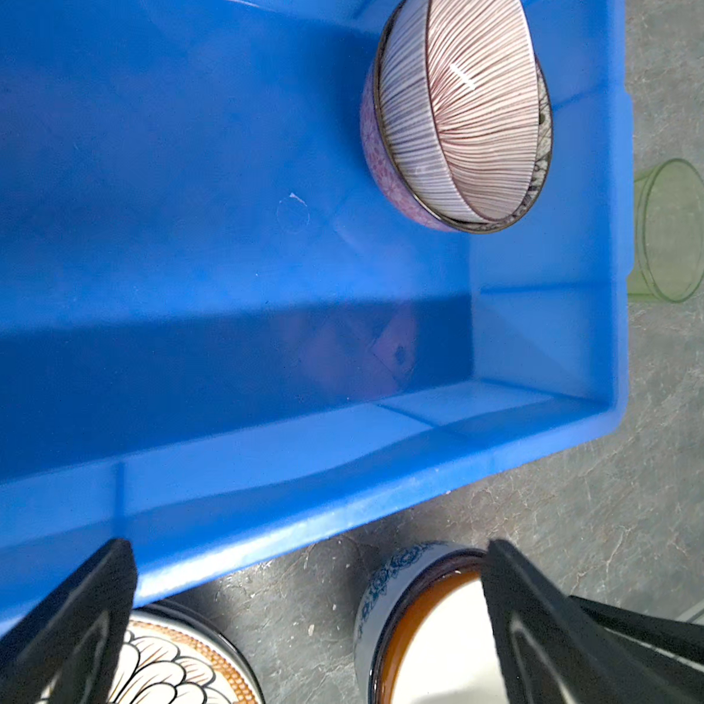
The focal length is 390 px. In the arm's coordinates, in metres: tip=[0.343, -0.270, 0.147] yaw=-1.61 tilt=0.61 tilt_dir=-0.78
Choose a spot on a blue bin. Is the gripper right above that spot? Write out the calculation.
Blue bin: at (96, 311)
Where the gripper would land: (199, 437)
Error right in the image ~ -0.046 m
Error up in the image ~ 0.061 m
Image right, in the arm's axes = (cos(yaw), sin(yaw)) = (cos(-1.61), sin(-1.61)) = (-0.039, -0.999)
Image up, in the arm's axes = (-sin(yaw), cos(yaw)) = (0.999, -0.039)
Move = error right * image right + error up * image up = -0.046 * (-0.039, -0.999) + 0.061 * (0.999, -0.039) = (0.063, 0.044) m
Target = tip + move = (0.343, -0.270) + (0.063, 0.044) = (0.406, -0.226) m
Length of the move = sqrt(0.063**2 + 0.044**2) = 0.077 m
Lined up (within 0.02 m)? 0.077 >= 0.02, so no
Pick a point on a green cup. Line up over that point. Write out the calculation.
Green cup: at (671, 199)
Where the gripper would land: (199, 437)
Error right in the image ~ 0.266 m
Error up in the image ~ 0.125 m
Image right, in the arm's axes = (cos(yaw), sin(yaw)) = (cos(-1.61), sin(-1.61)) = (-0.039, -0.999)
Image up, in the arm's axes = (-sin(yaw), cos(yaw)) = (0.999, -0.039)
Move = error right * image right + error up * image up = 0.266 * (-0.039, -0.999) + 0.125 * (0.999, -0.039) = (0.115, -0.271) m
Target = tip + move = (0.343, -0.270) + (0.115, -0.271) = (0.458, -0.541) m
Length of the move = sqrt(0.115**2 + (-0.271)**2) = 0.294 m
Lined up already (within 0.02 m)? 0.294 >= 0.02, so no
